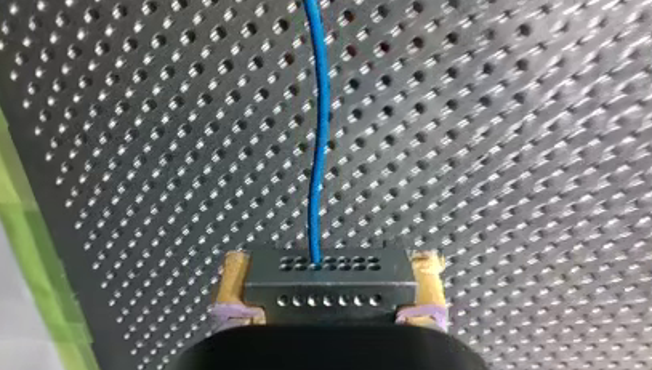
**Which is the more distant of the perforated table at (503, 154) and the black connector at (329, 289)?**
The perforated table.

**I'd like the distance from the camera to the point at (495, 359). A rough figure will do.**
0.40 meters.

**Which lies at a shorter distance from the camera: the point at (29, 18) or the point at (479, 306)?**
The point at (29, 18).

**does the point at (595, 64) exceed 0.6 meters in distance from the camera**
Nope.

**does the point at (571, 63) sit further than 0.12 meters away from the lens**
Yep.

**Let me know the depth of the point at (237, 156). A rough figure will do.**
0.34 meters.

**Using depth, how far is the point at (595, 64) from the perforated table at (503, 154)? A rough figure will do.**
0.07 meters.

